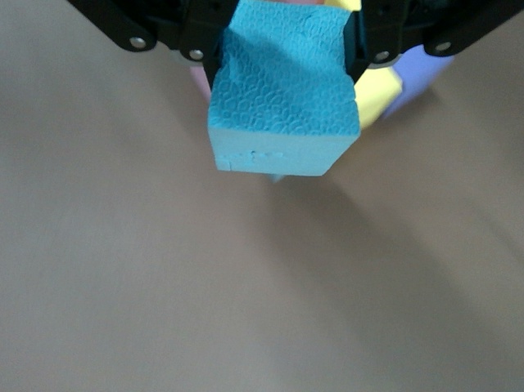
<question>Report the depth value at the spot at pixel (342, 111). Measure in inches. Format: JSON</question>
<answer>{"estimate_in": 4.8}</answer>
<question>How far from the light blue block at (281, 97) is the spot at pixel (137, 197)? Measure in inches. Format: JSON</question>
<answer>{"estimate_in": 7.3}</answer>
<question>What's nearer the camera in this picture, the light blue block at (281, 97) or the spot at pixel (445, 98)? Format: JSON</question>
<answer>{"estimate": "light blue block at (281, 97)"}</answer>
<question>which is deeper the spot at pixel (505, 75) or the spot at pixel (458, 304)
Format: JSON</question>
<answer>{"estimate": "spot at pixel (505, 75)"}</answer>
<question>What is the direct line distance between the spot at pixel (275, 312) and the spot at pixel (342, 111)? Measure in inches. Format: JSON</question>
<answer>{"estimate_in": 7.3}</answer>
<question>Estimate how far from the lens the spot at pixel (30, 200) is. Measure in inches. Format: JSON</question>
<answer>{"estimate_in": 9.9}</answer>
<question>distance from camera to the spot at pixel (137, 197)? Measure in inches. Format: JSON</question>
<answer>{"estimate_in": 10.5}</answer>
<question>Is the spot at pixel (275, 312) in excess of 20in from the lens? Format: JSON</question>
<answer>{"estimate": false}</answer>
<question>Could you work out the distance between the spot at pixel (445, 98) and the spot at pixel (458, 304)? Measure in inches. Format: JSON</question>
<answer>{"estimate_in": 8.6}</answer>
